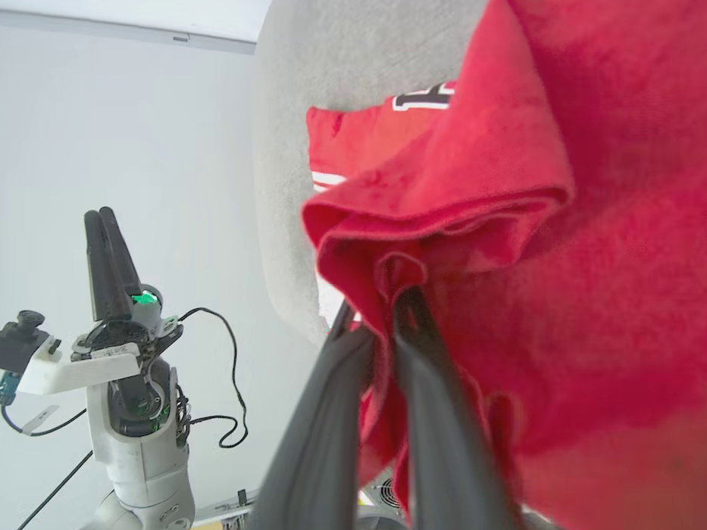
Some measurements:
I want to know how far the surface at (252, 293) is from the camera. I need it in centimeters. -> ~87.5 cm
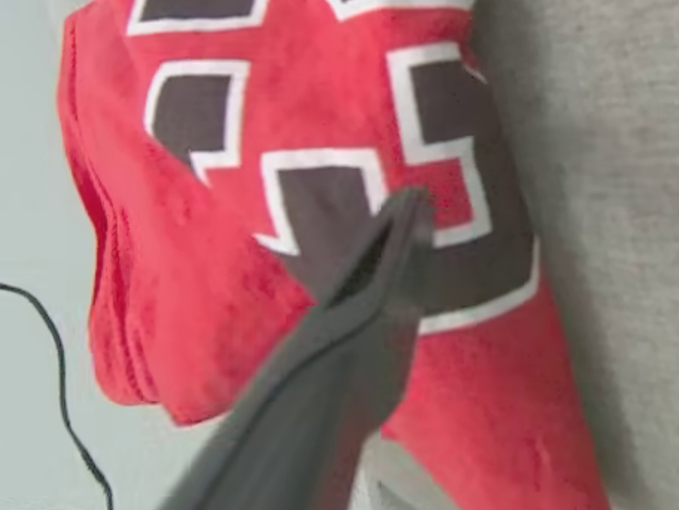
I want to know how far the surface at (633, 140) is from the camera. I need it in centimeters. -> ~9.8 cm
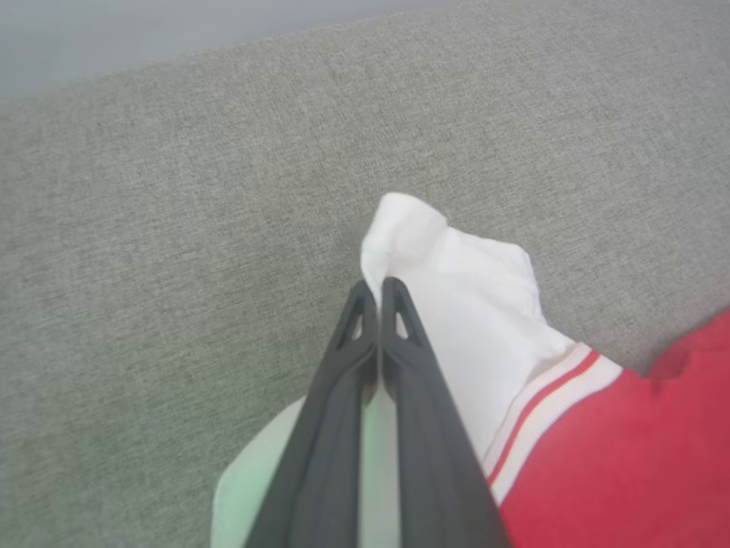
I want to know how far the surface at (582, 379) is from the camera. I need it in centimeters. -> ~15.0 cm
